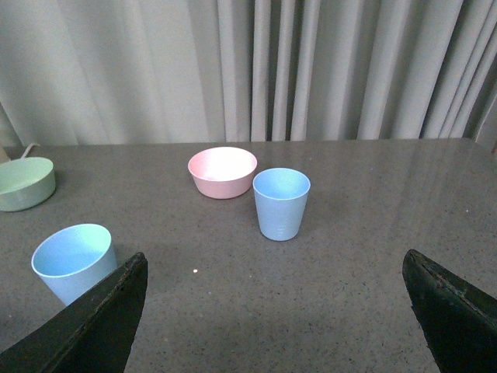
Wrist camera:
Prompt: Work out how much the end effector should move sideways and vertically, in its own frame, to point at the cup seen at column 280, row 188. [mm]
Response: Right by 38 millimeters, then down by 156 millimeters

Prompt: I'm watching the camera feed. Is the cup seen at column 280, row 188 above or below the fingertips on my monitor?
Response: Above

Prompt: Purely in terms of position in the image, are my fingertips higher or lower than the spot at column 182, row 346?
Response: Higher

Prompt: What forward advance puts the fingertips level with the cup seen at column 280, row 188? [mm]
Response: 320 millimeters

